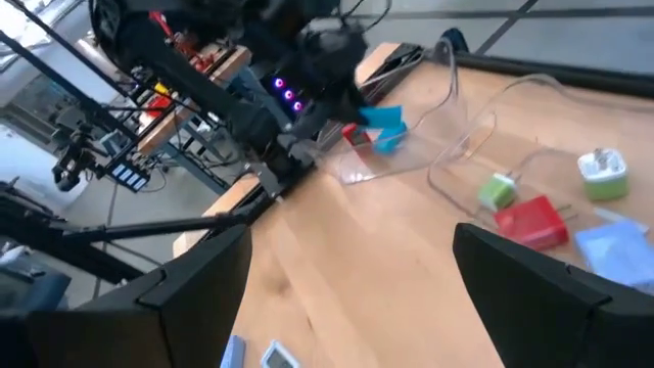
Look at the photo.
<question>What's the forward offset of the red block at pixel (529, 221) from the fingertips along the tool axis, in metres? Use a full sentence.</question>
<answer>The axial distance from the jaws to the red block at pixel (529, 221) is 0.208 m.</answer>
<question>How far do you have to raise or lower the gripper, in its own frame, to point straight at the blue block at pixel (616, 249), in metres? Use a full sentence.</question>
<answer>The up/down offset of the blue block at pixel (616, 249) from the tool axis, in the gripper's own frame, is 0.097 m down.</answer>
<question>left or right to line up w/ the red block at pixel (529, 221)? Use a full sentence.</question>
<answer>With the gripper as reference, the red block at pixel (529, 221) sits to the right.</answer>
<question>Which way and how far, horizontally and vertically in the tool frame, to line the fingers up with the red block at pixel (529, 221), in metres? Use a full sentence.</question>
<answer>Aligning the claw with the red block at pixel (529, 221) in the gripper's frame takes 0.200 m right and 0.102 m down.</answer>
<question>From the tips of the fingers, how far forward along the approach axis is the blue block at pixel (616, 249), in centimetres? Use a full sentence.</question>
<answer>Ignoring sideways offset, the blue block at pixel (616, 249) is ahead of the fingertips along the gripper's pointing direction by 14.7 cm.</answer>
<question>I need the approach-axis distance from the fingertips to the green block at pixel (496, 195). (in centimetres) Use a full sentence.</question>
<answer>Moving straight along its axis, the tool tip reaches the level of the green block at pixel (496, 195) after 25.2 cm.</answer>
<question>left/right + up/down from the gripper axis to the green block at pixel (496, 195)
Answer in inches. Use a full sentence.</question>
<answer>To line the gripper up with the green block at pixel (496, 195) in its own frame, it should move 7.2 in right and 3.6 in down.</answer>
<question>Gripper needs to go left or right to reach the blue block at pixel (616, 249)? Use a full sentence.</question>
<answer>With respect to the fingers, the blue block at pixel (616, 249) is located on the right.</answer>
